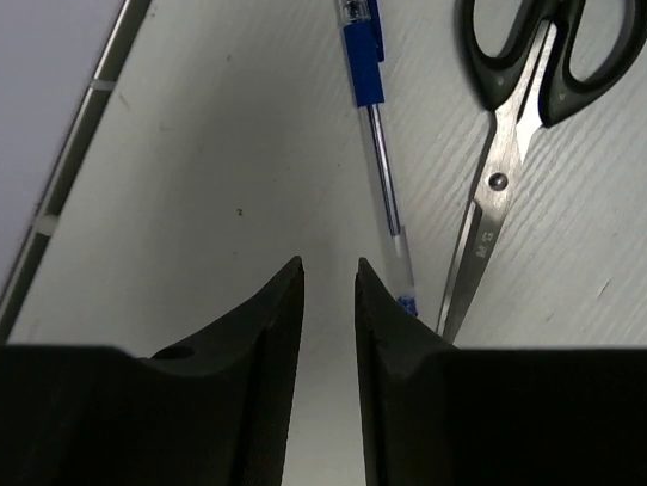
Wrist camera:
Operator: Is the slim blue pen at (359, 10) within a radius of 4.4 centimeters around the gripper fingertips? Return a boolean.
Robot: false
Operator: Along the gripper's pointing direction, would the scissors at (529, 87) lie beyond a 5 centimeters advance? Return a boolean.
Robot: true
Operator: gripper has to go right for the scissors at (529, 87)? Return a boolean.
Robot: true
